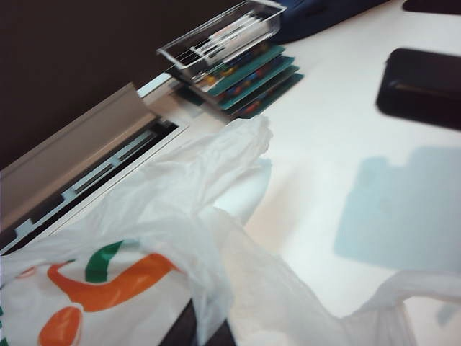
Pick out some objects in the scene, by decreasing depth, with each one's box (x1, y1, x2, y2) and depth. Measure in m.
clear plastic tray: [157, 0, 286, 83], 0.480 m
black rectangular case: [377, 48, 461, 130], 0.150 m

